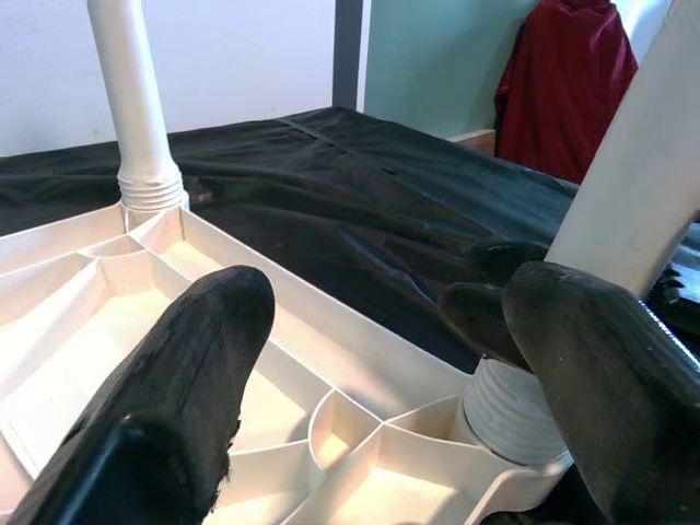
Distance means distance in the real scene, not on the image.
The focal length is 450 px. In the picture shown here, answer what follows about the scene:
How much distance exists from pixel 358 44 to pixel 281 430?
2.690 ft

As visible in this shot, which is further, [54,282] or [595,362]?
[54,282]

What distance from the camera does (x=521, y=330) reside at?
96 millimetres

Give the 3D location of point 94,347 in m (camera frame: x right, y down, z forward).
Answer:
(-0.170, 0.056, 0.291)

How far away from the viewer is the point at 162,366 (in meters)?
0.063

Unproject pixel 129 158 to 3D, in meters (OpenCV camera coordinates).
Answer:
(-0.185, -0.087, 0.366)

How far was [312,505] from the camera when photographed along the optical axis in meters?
0.192

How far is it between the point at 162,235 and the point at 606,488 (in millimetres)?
376

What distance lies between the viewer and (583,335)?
7.3 centimetres

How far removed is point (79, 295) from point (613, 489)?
0.330 meters

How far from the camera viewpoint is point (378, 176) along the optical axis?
583mm

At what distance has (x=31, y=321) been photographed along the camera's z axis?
0.280 m

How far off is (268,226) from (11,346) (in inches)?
9.93

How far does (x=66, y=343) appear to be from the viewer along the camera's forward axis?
0.286 meters

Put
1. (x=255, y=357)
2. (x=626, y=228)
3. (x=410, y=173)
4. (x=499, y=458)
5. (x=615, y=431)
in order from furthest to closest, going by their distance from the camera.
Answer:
(x=410, y=173) → (x=499, y=458) → (x=626, y=228) → (x=255, y=357) → (x=615, y=431)

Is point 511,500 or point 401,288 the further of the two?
point 401,288

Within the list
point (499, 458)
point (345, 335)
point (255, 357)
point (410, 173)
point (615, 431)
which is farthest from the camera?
point (410, 173)

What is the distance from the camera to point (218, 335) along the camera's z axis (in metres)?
0.073

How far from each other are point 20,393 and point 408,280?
283 mm

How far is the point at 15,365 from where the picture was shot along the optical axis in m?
0.260

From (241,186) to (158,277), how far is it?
235 millimetres

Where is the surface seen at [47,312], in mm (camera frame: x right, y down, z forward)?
(-198, 32, 287)
